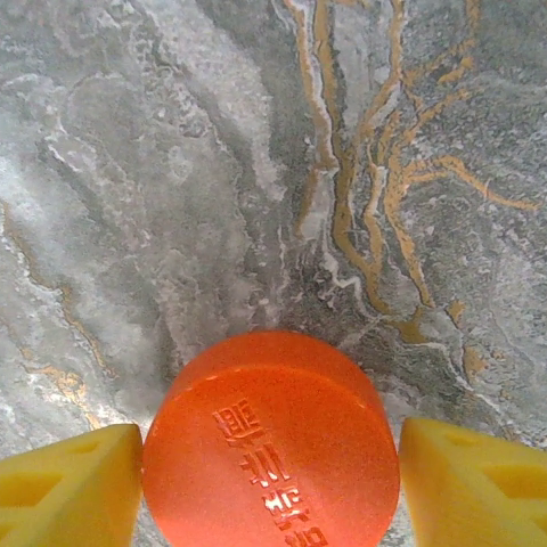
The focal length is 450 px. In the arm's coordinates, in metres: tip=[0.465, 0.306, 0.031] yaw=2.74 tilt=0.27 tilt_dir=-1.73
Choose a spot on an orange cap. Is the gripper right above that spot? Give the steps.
Orange cap: pixel (271, 427)
Where the gripper would land: (272, 442)
Error right in the image: about 0.001 m
Error up in the image: about 0.009 m
Image right, in the arm's axes = (cos(yaw), sin(yaw)) = (cos(2.74), sin(2.74)) = (-0.920, 0.391)
Image up, in the arm's axes = (-sin(yaw), cos(yaw)) = (-0.391, -0.920)
Move = error right * image right + error up * image up = 0.001 * (-0.920, 0.391) + 0.009 * (-0.391, -0.920) = (-0.004, -0.008) m
Goal = tip + move = (0.465, 0.306) + (-0.004, -0.008) = (0.461, 0.298) m
Length of the move = sqrt((-0.004)^2 + (-0.008)^2) = 0.009 m
Lined up (within 0.02 m)? 0.009 < 0.02, so yes
